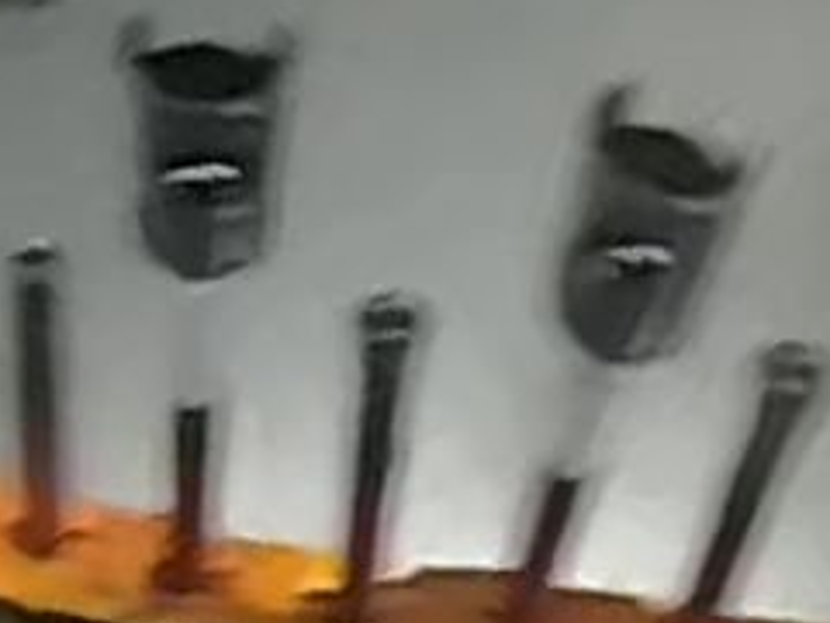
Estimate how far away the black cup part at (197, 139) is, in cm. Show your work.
Opposite edges: (209, 39), (188, 283)
Actual span: about 6.5 cm
Apparent span = sqrt((209 - 188)^2 + (283 - 39)^2) = 245 px
Focal length: about 2190 px
Depth = focal length * actual span / apparent span = 2190 * 6.5 / 245 = 58.1 cm
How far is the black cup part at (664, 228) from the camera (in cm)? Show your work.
Opposite edges: (678, 128), (584, 358)
Actual span: about 6.4 cm
Apparent span = sqrt((678 - 584)^2 + (358 - 128)^2) = 248 px
Depth = focal length * actual span / apparent span = 2190 * 6.4 / 248 = 56.5 cm
